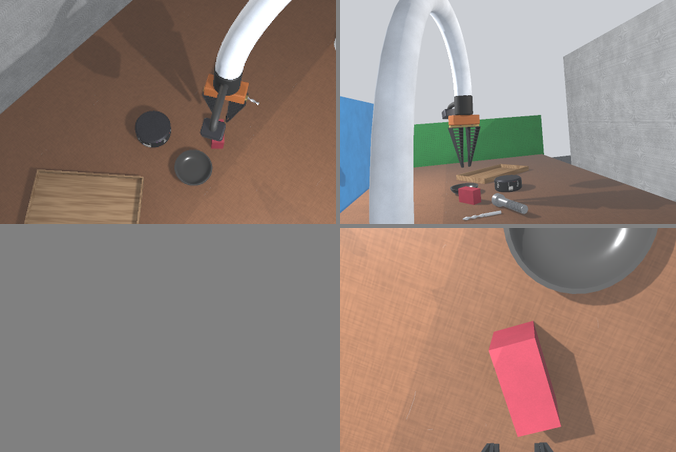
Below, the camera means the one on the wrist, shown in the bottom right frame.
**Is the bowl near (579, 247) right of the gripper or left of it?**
Confirmed: right.

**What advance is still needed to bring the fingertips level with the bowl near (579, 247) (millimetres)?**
Roughly 91 millimetres.

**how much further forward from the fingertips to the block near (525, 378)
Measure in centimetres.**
About 5.9 centimetres.

